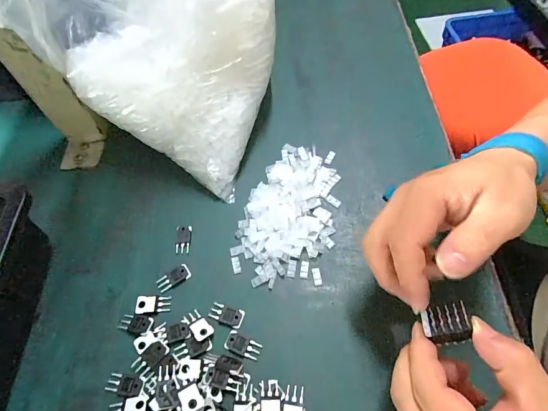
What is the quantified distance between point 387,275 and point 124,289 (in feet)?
0.78

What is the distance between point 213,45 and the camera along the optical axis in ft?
1.11

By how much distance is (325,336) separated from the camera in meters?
0.30

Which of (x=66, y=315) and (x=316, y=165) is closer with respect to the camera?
(x=66, y=315)

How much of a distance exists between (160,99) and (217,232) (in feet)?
0.47

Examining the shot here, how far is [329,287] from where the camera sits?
31.8cm

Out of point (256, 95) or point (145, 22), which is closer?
point (145, 22)

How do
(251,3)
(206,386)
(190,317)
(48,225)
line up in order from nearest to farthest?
(206,386) → (190,317) → (251,3) → (48,225)

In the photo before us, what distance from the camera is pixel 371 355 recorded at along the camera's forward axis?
0.29 m

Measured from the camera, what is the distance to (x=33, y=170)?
414 mm

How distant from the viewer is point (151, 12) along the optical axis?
0.33 metres

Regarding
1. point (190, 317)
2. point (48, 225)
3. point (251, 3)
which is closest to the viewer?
point (190, 317)

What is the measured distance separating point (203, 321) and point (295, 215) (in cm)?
13.1

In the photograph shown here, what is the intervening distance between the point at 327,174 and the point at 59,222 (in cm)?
29.6

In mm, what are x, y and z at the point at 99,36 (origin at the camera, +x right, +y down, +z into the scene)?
(-166, -160, 330)

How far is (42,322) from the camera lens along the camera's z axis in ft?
1.05

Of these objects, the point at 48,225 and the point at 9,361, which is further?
the point at 48,225

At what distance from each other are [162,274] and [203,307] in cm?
5.5

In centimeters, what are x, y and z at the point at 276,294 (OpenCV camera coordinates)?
(0.2, 8.1, 31.7)

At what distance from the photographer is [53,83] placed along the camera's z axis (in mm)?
379

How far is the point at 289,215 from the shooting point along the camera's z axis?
348mm

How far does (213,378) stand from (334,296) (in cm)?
12.2

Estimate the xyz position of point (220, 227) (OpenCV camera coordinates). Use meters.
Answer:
(-0.055, 0.023, 0.361)
